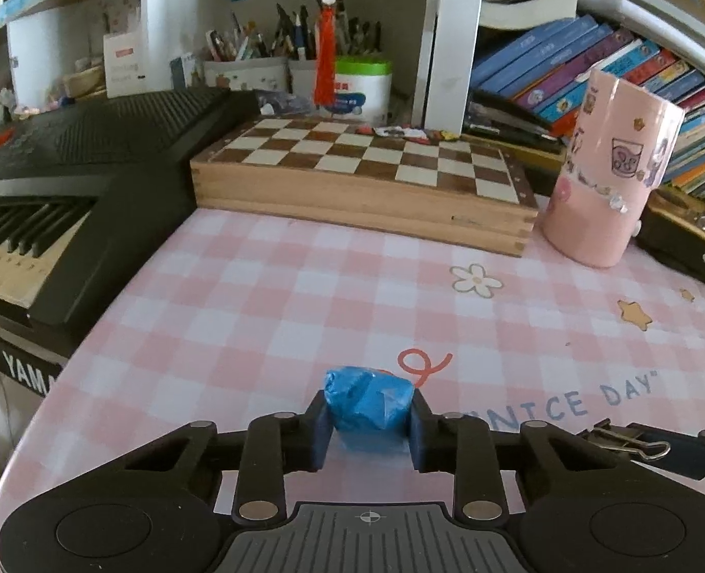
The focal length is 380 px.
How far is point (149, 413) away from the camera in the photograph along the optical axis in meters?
0.17

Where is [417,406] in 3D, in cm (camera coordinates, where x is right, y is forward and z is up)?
(2.1, 11.8, -3.8)

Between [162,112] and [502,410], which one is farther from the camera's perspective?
[162,112]

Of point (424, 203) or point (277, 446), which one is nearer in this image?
point (277, 446)

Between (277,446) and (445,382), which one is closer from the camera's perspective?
(277,446)

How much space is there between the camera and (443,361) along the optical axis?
0.20 m

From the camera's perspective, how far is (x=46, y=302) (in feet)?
0.69

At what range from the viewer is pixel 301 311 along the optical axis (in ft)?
0.75

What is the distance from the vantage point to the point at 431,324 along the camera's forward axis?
22.6 cm

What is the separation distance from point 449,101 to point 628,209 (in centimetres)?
20.7

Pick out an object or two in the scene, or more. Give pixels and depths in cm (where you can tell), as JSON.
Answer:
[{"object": "black keyboard", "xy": [52, 178]}, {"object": "crumpled blue wrapper", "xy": [368, 403], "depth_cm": 12.4}, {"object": "wooden chessboard box", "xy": [365, 173], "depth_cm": 27.7}, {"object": "pink checked desk mat", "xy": [319, 301], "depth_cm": 23.7}]

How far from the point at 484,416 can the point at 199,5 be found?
0.70 meters

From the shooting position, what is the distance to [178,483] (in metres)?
0.06

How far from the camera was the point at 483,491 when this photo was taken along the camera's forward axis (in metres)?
0.06

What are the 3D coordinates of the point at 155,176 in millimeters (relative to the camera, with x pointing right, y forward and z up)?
(-169, 288, 95)

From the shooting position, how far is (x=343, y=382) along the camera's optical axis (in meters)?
0.13

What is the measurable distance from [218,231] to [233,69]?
351mm

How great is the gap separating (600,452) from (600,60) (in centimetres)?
47.9
